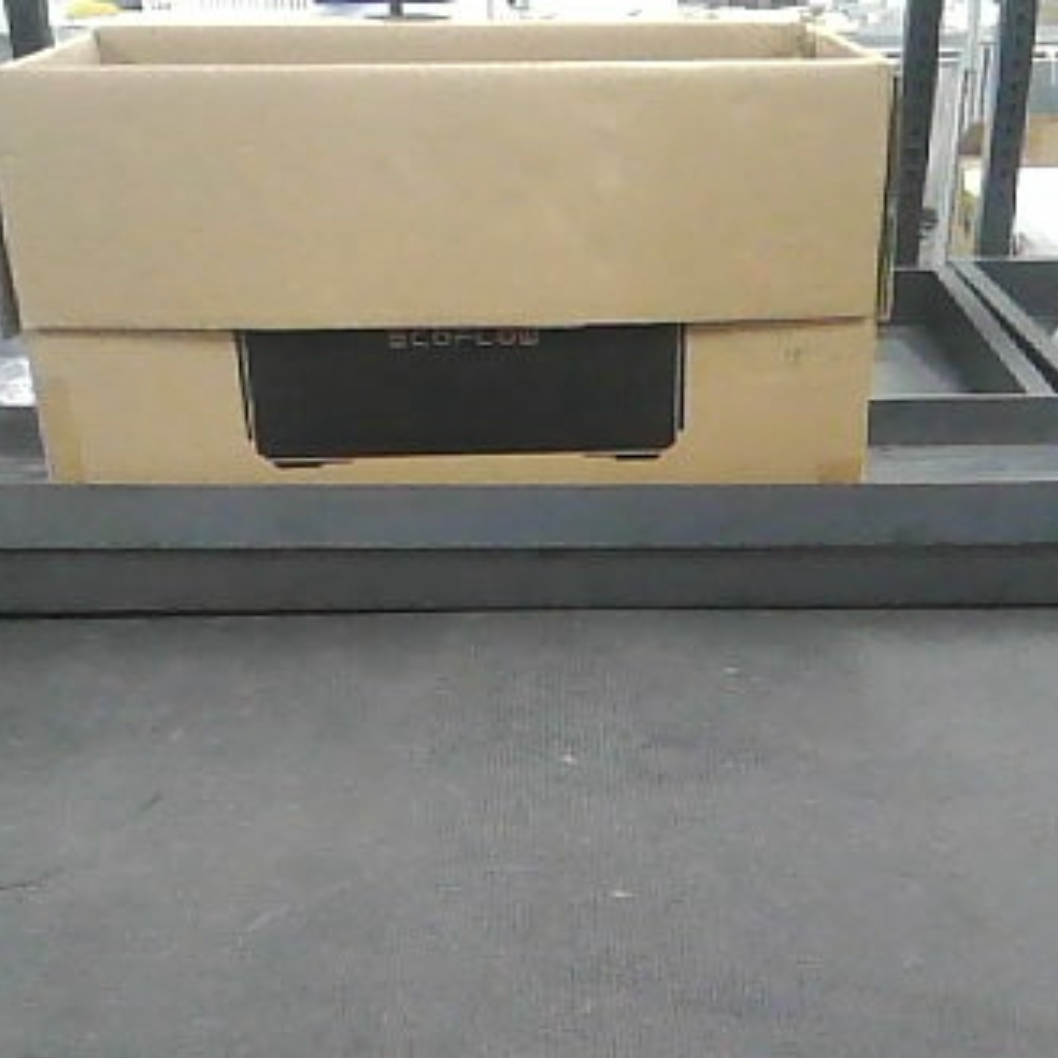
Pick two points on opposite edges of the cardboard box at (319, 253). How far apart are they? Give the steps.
Physical span ~ 46.3 cm
Opposite edges: (4, 253), (878, 253)
Span in pixels = 878 - 4 = 874 px
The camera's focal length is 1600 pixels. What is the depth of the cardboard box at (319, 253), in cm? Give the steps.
Depth = focal length * physical span / span in pixels = 1600 * 46.3 / 874 = 84.8 cm
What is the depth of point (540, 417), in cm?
90.1
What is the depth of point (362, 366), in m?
0.881
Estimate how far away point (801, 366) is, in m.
0.899
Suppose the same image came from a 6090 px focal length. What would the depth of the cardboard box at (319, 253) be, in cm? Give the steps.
Depth = focal length * physical span / span in pixels = 6090 * 46.3 / 874 = 322.6 cm
